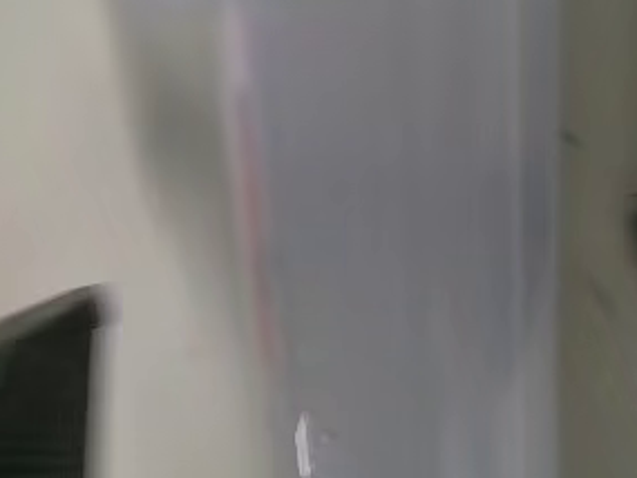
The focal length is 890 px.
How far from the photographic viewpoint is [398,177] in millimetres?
101

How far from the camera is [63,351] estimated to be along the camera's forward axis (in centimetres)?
9.0

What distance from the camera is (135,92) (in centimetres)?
13.6

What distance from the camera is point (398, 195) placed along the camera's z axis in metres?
0.101

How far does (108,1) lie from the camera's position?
0.135m

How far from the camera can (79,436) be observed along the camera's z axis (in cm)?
9.0

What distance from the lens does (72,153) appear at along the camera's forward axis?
0.145 m

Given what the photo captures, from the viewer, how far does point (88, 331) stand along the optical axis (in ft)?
0.319

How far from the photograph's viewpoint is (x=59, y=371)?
0.290 ft
